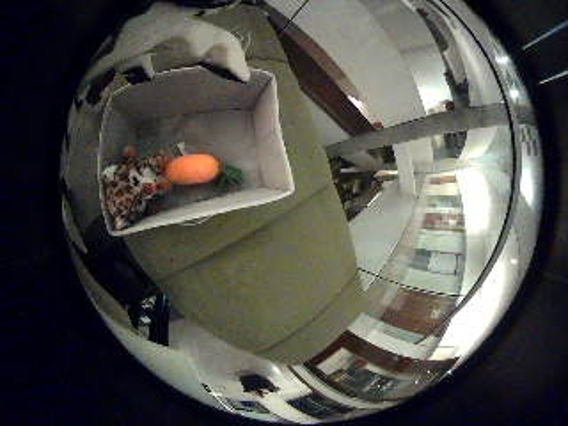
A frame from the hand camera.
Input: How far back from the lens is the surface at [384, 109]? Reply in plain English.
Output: 330.1 cm, roughly.
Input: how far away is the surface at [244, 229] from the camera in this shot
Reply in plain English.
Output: It's 34.5 cm away.
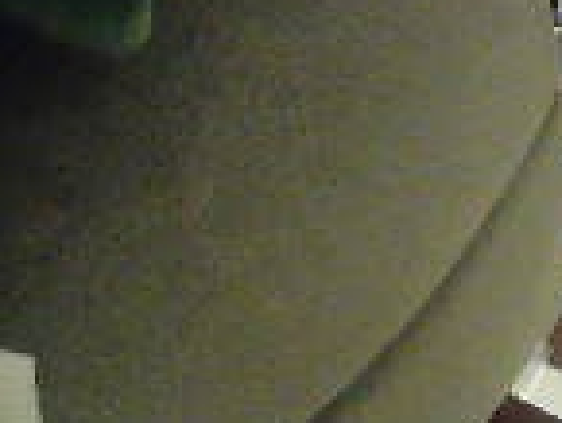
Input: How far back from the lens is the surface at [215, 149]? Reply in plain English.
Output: 10.8 cm, roughly.
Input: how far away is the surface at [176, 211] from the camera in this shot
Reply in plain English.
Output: It's 10.9 cm away.
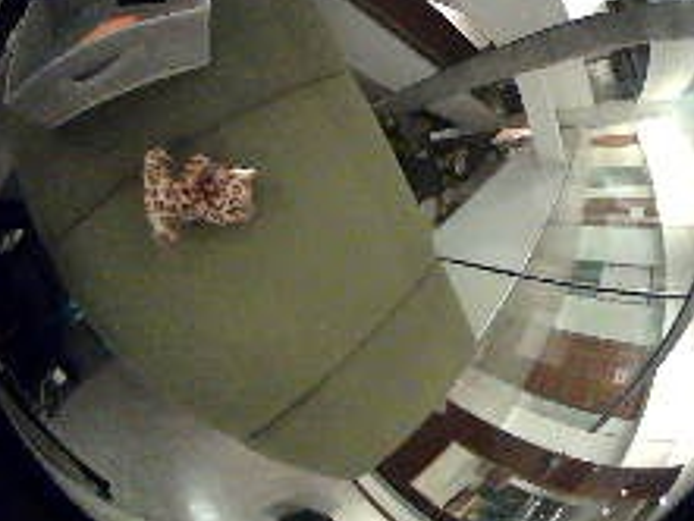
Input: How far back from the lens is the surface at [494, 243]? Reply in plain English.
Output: 277.3 cm, roughly.
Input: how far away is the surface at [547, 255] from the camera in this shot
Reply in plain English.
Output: It's 242.4 cm away.
